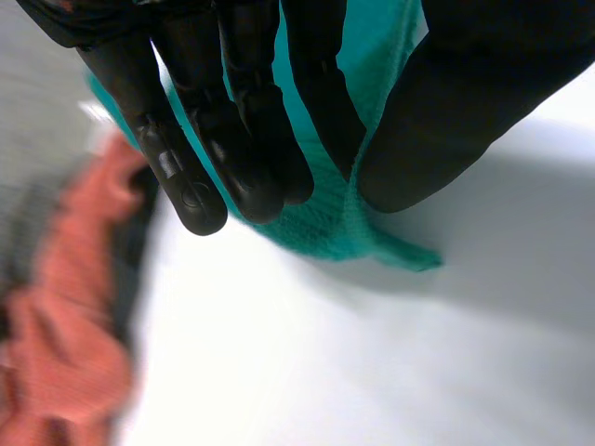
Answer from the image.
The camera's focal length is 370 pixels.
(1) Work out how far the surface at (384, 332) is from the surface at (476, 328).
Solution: 1.6 inches
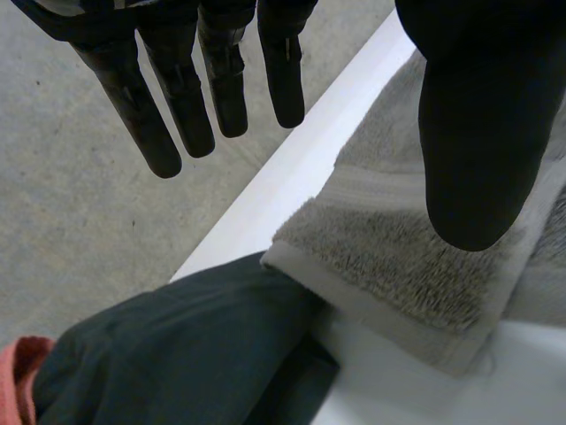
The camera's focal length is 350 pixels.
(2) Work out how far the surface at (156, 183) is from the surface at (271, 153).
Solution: 8.0 inches
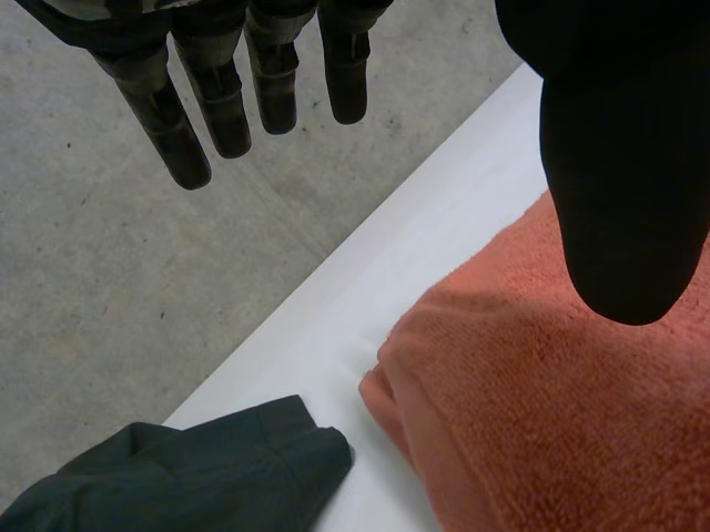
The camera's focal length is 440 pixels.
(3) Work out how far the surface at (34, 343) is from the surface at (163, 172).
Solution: 10.0 inches
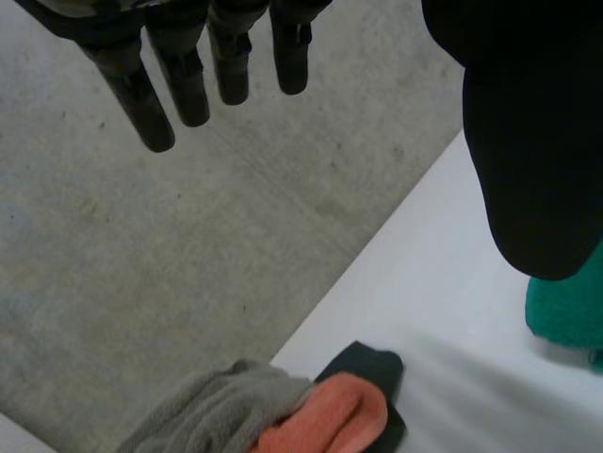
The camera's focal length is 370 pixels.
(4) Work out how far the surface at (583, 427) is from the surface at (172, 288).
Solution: 22.8 inches
